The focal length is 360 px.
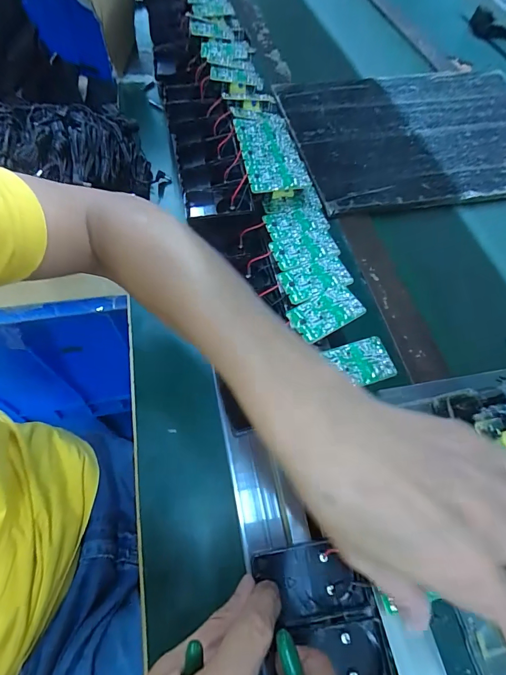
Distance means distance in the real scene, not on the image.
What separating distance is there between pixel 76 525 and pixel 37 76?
0.869m

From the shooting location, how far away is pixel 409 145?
22.84 inches

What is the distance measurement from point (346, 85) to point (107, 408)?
766mm

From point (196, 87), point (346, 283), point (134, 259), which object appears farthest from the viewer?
point (196, 87)

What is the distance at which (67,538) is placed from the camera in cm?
37.9

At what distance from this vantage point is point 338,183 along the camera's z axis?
53.2cm

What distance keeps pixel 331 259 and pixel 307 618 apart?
28.7 cm

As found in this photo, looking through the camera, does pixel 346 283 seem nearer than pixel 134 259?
No

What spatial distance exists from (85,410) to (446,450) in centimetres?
69.2

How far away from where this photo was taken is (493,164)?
570mm

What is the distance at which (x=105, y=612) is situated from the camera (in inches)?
14.48

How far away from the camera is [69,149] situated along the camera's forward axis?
45.2cm

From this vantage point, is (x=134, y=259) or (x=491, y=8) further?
(x=491, y=8)

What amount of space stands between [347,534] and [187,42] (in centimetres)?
63.1

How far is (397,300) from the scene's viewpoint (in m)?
0.447

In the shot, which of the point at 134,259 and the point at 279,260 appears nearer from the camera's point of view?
the point at 134,259

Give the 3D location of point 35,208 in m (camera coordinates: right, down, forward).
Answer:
(-0.137, -0.081, 0.226)

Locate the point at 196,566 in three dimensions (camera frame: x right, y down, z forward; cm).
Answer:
(-4.9, 20.0, 31.3)

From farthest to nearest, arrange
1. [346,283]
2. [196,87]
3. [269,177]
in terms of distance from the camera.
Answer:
[196,87], [269,177], [346,283]

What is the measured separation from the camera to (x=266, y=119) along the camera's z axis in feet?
1.402

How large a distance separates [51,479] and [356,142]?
2.104 feet

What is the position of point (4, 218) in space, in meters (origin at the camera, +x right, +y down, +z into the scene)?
(-0.146, -0.070, 0.210)

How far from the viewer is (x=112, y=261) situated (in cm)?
26.1
